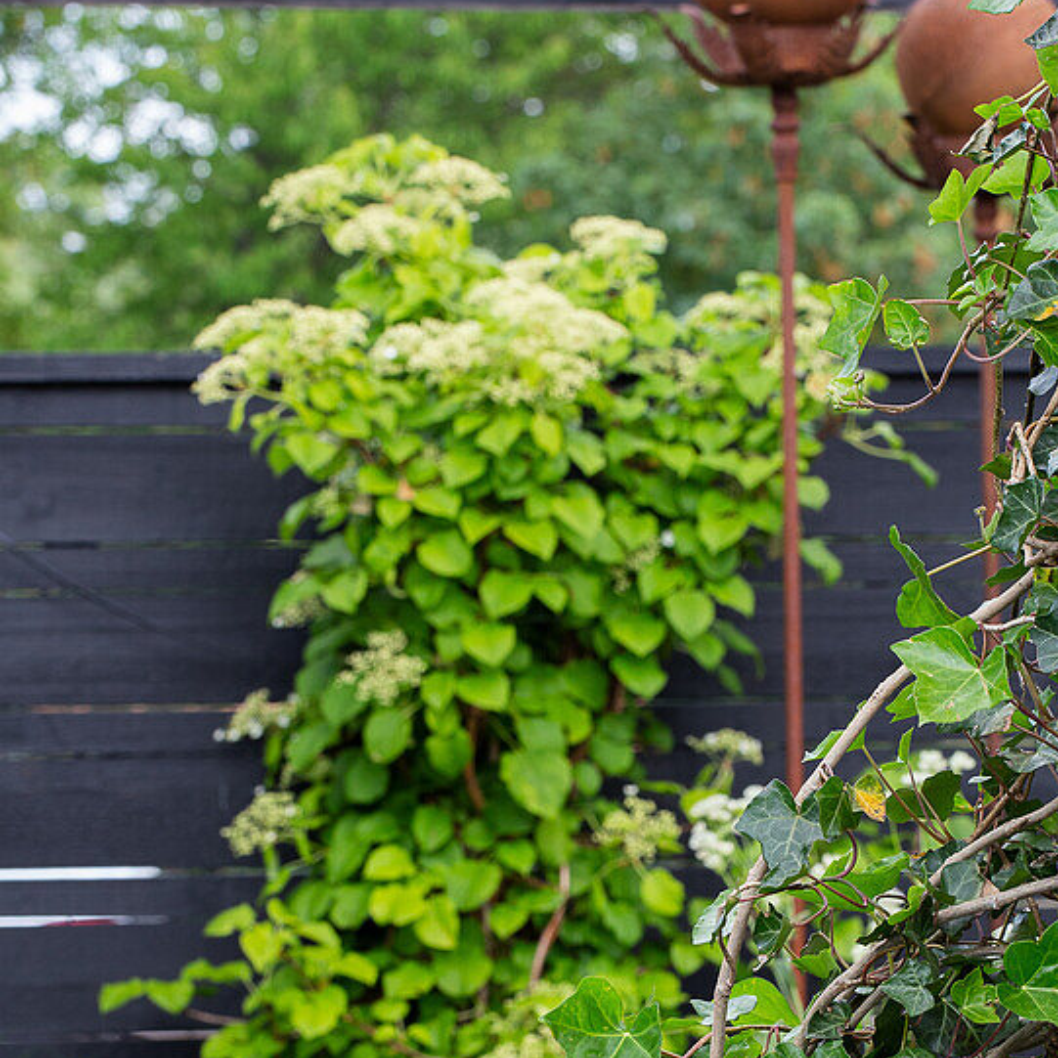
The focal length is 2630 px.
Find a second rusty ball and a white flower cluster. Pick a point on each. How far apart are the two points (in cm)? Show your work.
Second rusty ball: pixel (965, 51), depth ~ 264.5 cm
White flower cluster: pixel (382, 188), depth ~ 284.1 cm
Offset in the image plane ~ 62.0 cm
Depth offset = 284.1 - 264.5 = 19.6 cm
Straight-line distance = sqrt(offset in the image plane**2 + depth offset**2) = sqrt(62.0**2 + 19.6**2) = 65.0 cm
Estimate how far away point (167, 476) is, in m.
3.015
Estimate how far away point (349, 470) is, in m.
2.796
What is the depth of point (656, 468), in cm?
288.2
